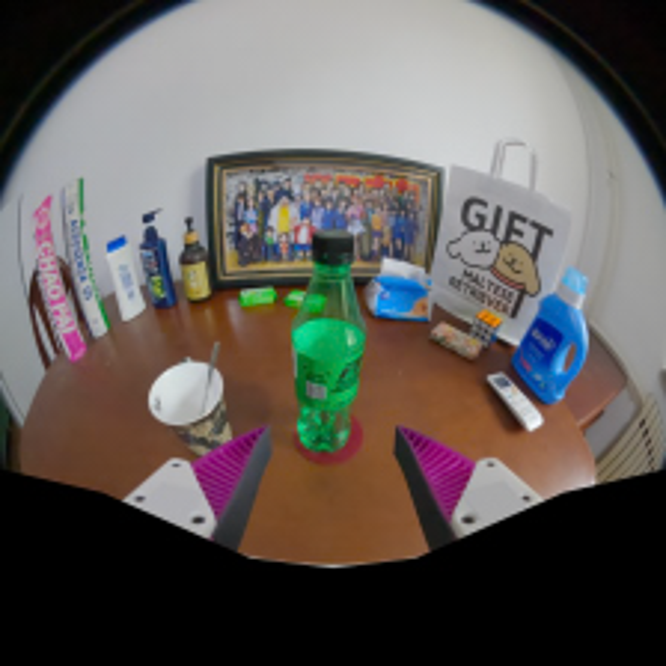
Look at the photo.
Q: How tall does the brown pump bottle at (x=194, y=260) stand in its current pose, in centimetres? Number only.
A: 16.4
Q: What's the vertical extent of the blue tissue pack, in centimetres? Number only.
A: 8.1
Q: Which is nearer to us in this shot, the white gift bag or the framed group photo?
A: white gift bag
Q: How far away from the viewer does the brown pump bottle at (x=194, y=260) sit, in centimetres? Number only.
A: 51.6
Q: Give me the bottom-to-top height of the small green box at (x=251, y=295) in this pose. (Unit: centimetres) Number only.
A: 2.6
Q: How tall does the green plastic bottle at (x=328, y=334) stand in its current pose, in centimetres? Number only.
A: 24.9
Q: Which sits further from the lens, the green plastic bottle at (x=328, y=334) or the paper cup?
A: paper cup
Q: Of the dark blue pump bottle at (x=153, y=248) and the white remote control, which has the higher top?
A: dark blue pump bottle
